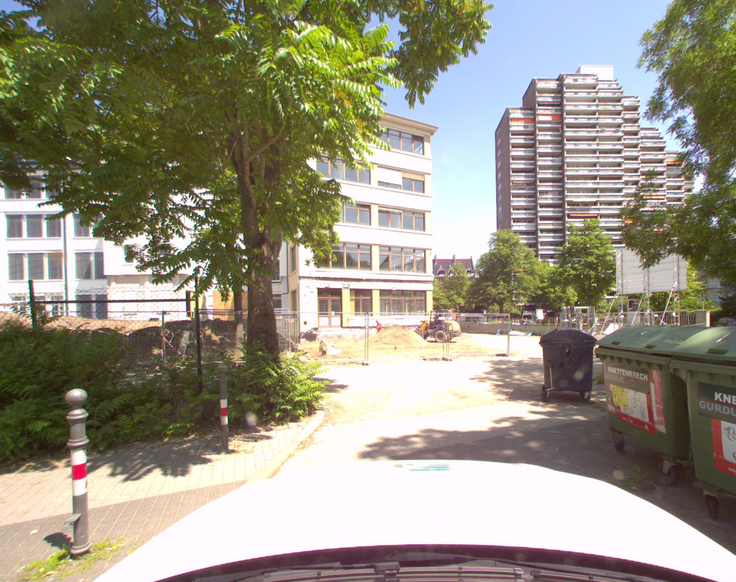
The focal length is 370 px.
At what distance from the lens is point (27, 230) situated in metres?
42.7

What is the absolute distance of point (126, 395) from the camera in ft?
17.7

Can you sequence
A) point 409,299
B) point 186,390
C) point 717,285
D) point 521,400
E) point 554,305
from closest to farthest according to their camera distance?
point 186,390 → point 521,400 → point 409,299 → point 717,285 → point 554,305

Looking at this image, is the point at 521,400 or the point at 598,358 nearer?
the point at 598,358

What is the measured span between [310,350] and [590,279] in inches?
1041

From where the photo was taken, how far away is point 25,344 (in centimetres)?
548

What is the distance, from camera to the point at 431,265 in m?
37.3

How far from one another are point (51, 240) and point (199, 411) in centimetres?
4707

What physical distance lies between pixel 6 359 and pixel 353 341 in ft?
77.5

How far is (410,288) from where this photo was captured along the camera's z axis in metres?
36.2

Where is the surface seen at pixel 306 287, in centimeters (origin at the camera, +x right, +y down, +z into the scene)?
(-505, -23, 3287)

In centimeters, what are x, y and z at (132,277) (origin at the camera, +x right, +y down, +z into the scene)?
(-2095, -100, 3696)

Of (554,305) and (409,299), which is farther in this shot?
(554,305)

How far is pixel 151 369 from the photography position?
622 cm

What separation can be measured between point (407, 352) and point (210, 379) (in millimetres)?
13244

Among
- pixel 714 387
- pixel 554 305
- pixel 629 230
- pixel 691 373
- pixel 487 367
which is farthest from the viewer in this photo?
pixel 554 305

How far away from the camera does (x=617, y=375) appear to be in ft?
11.8

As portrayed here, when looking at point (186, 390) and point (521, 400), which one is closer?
point (186, 390)

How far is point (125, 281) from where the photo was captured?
3700 centimetres

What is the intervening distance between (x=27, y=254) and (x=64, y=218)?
152 feet

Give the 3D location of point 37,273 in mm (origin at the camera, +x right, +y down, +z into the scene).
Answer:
(-32581, -1440, 42097)

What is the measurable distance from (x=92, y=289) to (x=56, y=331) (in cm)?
4172

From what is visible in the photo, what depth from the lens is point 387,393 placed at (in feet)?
26.5
